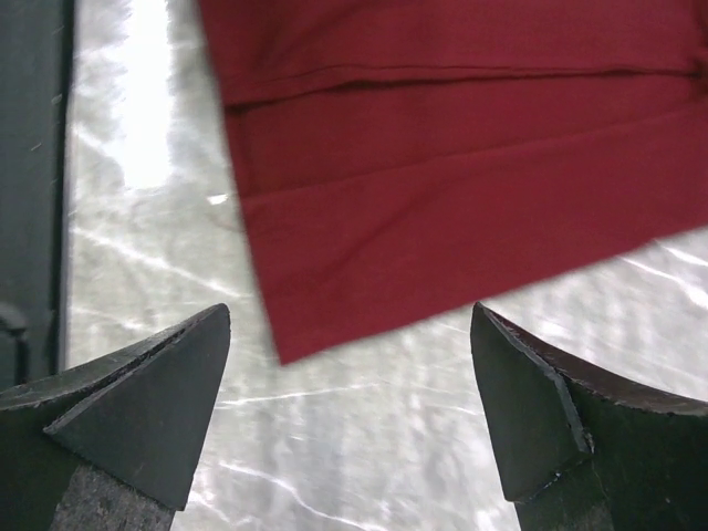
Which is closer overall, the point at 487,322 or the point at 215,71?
the point at 487,322

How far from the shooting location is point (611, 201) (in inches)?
12.10

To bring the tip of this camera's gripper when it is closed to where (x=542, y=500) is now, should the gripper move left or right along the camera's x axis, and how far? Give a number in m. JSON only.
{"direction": "right", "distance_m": 0.043}

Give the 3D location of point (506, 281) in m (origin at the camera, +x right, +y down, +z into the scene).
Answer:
(0.094, 0.012, 0.284)

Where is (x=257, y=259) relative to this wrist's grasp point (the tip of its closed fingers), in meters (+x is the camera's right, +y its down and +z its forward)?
(-0.055, -0.021, 0.097)

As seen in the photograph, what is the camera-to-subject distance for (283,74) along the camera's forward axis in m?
0.250

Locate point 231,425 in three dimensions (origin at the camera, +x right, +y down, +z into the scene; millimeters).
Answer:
(-74, 91, 244)

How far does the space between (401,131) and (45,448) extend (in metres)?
0.243

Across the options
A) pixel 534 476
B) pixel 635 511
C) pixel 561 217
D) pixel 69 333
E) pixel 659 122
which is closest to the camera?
pixel 635 511

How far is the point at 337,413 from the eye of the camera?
0.259 metres

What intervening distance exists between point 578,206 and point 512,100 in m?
0.086

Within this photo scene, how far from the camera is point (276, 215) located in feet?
0.818

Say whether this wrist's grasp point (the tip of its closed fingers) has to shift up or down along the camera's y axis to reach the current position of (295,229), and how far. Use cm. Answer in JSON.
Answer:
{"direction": "up", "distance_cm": 3.8}

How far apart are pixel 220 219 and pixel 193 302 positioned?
0.159 feet

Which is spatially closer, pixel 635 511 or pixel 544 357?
pixel 635 511

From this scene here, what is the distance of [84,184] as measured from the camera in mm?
227

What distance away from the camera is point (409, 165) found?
0.270 metres

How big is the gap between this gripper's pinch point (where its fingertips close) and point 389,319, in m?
0.117

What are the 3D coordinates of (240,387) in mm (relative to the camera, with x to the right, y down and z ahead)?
(-69, 70, 245)

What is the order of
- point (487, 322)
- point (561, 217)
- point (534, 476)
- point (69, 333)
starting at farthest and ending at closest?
point (561, 217) > point (69, 333) > point (487, 322) > point (534, 476)

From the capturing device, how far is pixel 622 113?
31.3 centimetres

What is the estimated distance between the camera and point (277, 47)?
0.249 m

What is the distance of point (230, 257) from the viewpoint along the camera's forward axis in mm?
246

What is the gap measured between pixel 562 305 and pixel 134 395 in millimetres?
283

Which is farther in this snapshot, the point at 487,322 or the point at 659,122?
the point at 659,122

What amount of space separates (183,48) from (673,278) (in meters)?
0.373

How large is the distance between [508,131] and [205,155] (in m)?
0.193
